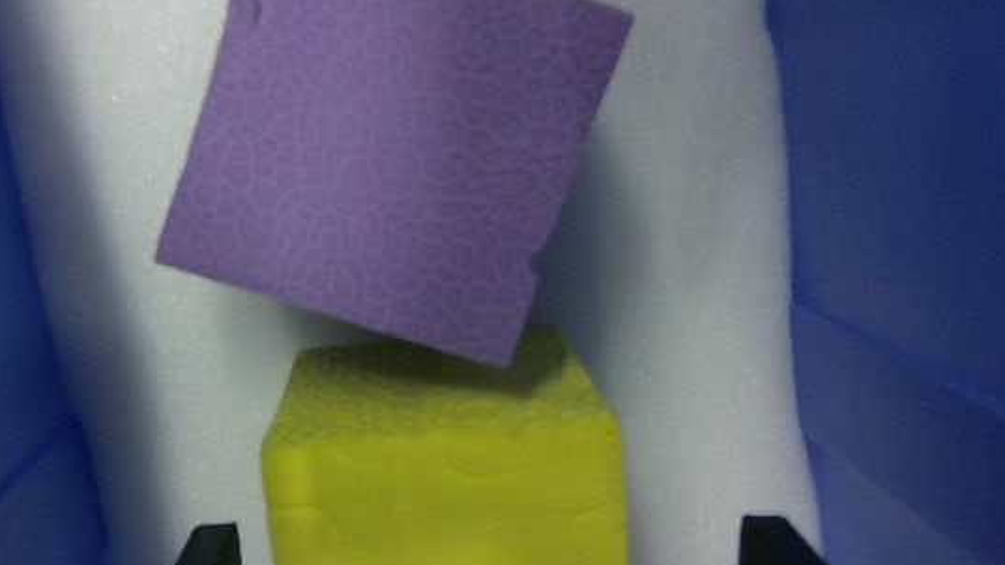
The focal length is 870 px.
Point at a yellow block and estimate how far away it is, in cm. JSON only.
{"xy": [450, 536], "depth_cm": 15.0}
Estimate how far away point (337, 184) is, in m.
0.142
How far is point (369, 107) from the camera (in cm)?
14.0
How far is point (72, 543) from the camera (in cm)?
19.9
